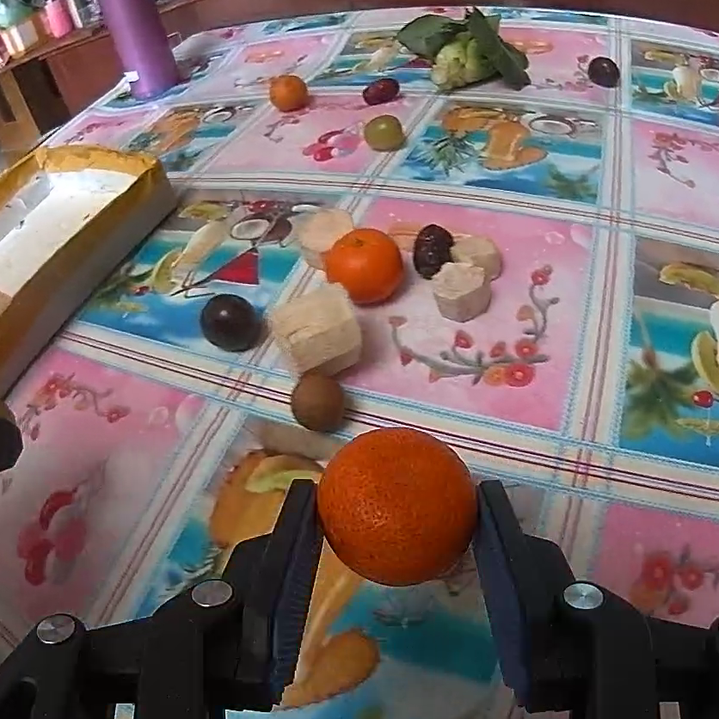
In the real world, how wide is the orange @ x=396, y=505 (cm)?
about 3.2 cm
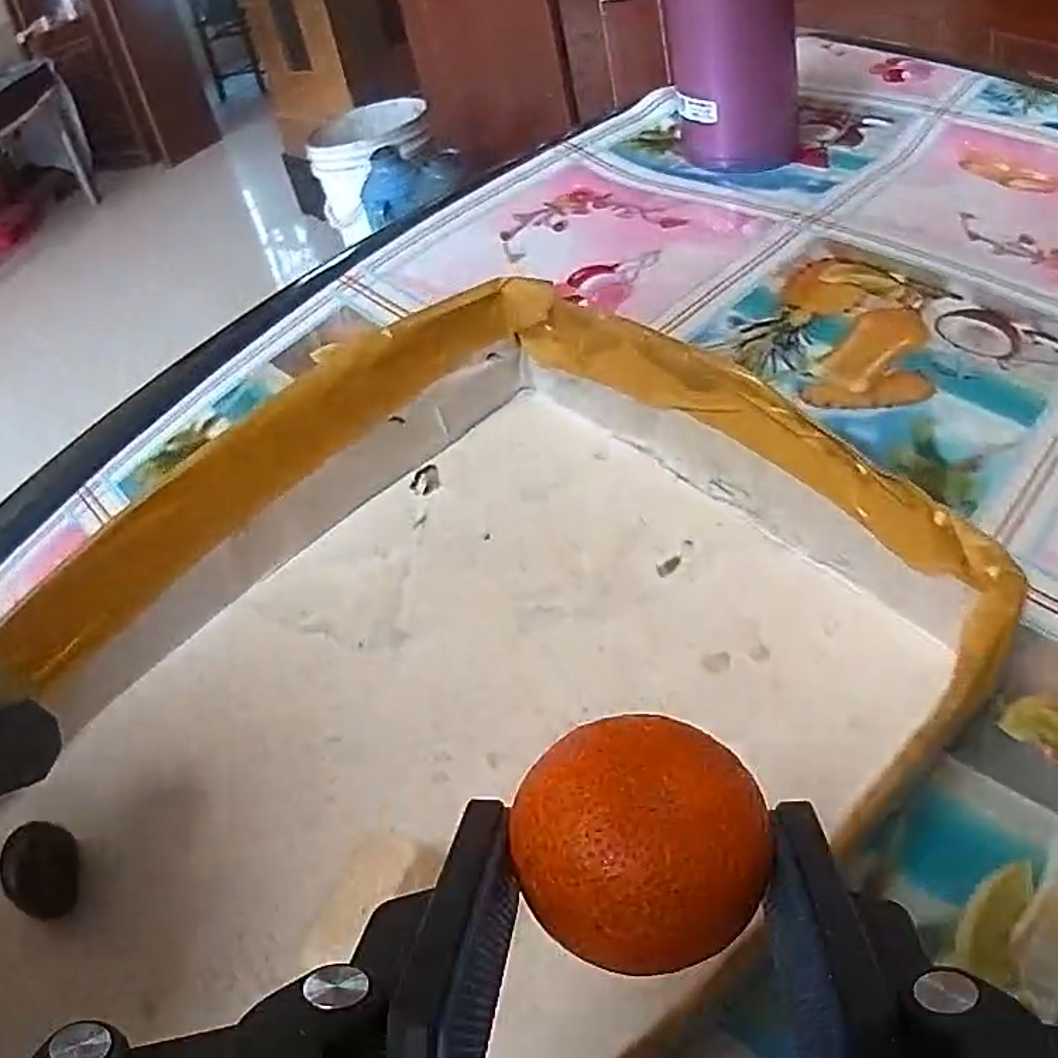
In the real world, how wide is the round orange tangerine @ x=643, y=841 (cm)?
about 3.2 cm
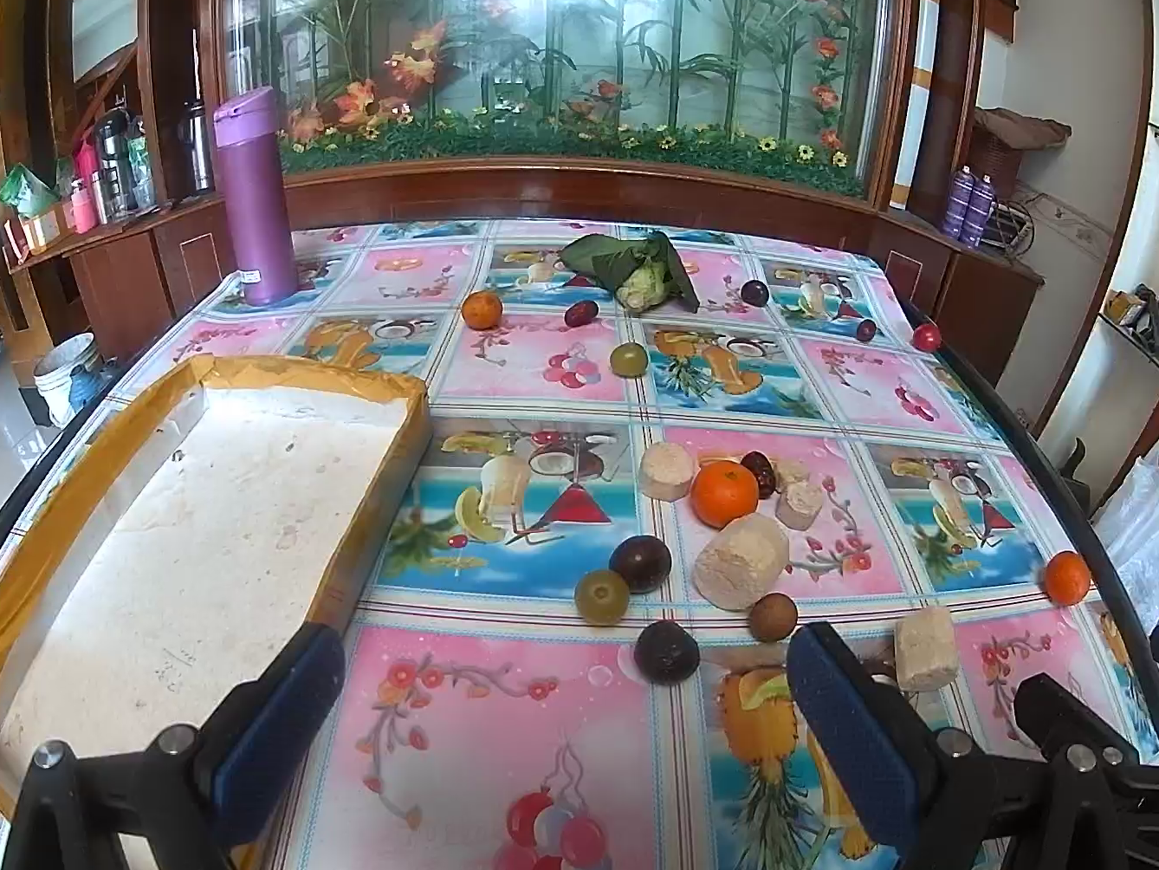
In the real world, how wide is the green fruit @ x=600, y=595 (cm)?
about 2.2 cm
